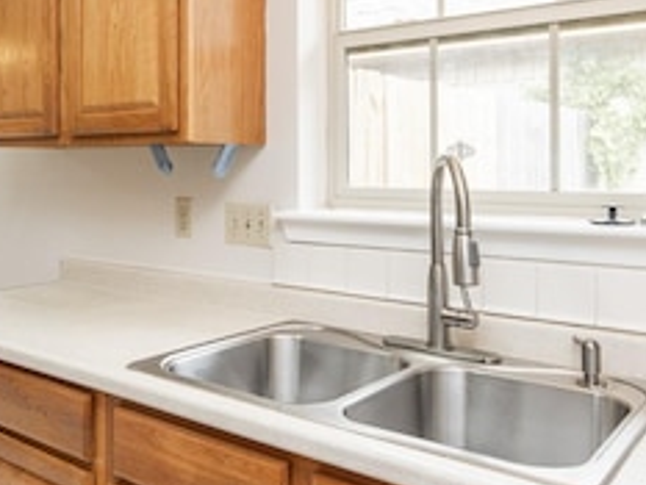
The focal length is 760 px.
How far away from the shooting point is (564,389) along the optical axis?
58.2 inches

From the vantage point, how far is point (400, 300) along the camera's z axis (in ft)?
5.81

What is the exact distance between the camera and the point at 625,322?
5.02 feet

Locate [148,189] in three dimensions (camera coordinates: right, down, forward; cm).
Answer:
(-54, -16, 222)

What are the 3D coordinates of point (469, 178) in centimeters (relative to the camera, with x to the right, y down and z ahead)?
(33, -16, 183)

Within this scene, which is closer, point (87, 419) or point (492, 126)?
point (87, 419)

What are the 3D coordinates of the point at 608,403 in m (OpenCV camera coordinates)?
(0.48, 0.27, 1.43)

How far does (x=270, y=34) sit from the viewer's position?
1.95 m

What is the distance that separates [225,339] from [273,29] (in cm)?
82

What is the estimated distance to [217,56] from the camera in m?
1.80

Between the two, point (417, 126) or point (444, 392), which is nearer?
point (444, 392)

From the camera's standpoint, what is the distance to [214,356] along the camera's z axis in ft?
5.41

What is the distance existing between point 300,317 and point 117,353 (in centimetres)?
50

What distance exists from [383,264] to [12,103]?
118 cm

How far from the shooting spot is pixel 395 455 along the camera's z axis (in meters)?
1.11

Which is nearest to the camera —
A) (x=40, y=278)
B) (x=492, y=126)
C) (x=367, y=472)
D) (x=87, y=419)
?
(x=367, y=472)

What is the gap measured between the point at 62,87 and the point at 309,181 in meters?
0.72

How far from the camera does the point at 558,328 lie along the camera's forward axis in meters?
1.58

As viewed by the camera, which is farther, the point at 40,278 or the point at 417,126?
the point at 40,278

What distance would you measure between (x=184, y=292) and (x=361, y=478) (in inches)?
42.6

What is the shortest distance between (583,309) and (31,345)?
114 centimetres

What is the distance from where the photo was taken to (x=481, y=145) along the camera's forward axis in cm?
181

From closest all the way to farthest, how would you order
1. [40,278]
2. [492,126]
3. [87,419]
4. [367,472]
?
[367,472] → [87,419] → [492,126] → [40,278]
